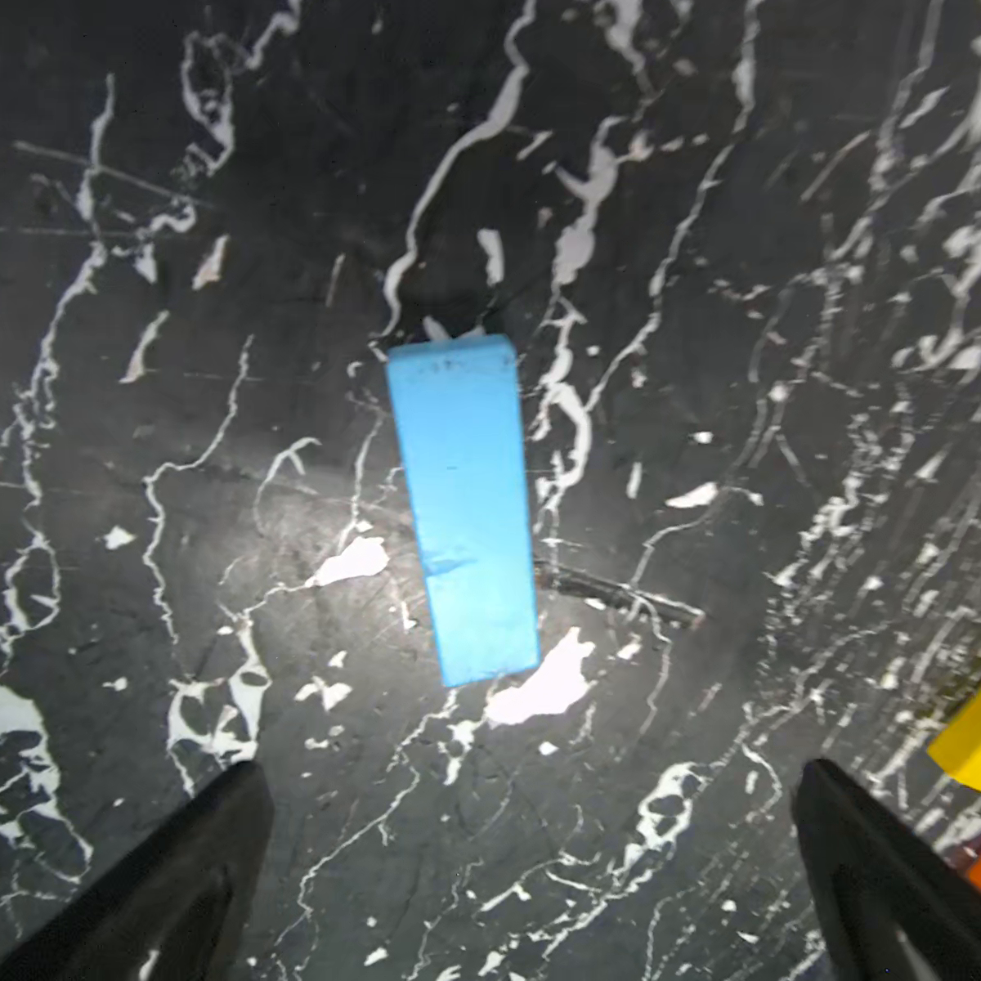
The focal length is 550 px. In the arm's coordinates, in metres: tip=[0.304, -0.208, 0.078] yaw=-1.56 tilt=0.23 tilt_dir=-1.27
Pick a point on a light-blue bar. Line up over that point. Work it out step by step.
Light-blue bar: pixel (463, 508)
Spot straight below the gripper: (487, 594)
Offset right in the picture ≈ -0.005 m
Offset up in the picture ≈ 0.024 m
Picture right, in the arm's axes = (cos(yaw), sin(yaw)) = (cos(-1.56), sin(-1.56)) = (0.011, -1.000)
Picture up, in the arm's axes = (-sin(yaw), cos(yaw)) = (1.000, 0.011)
Move = offset right × picture right + offset up × picture up = -0.005 × (0.011, -1.000) + 0.024 × (1.000, 0.011) = (0.024, 0.005) m
Goal = tip + move = (0.304, -0.208) + (0.024, 0.005) = (0.328, -0.203) m
Distance to move = √(0.024² + 0.005²) = 0.025 m
Lined up to begin with (within 0.02 m)? 0.025 ≥ 0.02, so no
